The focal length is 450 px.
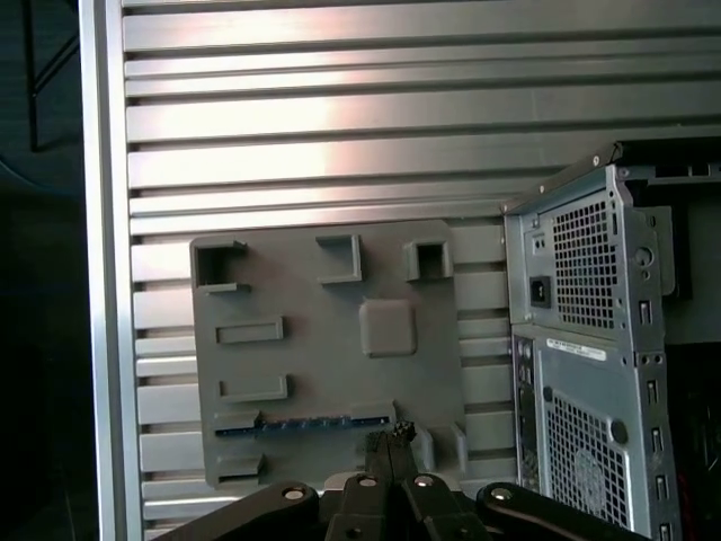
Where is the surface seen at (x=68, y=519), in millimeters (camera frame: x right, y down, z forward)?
(-762, 636, 1157)

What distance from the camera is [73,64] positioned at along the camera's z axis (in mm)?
1215

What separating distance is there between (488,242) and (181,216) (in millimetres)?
262

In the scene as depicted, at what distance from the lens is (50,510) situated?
1.16m

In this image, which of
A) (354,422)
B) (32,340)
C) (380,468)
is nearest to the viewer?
(380,468)

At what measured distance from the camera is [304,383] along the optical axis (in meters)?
0.37

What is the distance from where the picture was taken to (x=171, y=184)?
1.244 feet

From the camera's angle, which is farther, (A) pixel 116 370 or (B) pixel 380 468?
(A) pixel 116 370

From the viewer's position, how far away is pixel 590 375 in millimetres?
249

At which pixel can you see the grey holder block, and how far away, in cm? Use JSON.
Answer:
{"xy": [327, 337], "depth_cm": 37.0}

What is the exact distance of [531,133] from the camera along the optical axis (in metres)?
0.39

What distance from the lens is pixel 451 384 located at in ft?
1.22

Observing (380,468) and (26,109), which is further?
(26,109)

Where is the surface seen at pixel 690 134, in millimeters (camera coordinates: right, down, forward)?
(293, -125, 390)

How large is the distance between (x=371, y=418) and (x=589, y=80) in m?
0.34

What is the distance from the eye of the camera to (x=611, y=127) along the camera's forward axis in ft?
1.27

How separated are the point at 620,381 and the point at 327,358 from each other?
0.22 metres

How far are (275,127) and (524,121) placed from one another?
0.706 feet
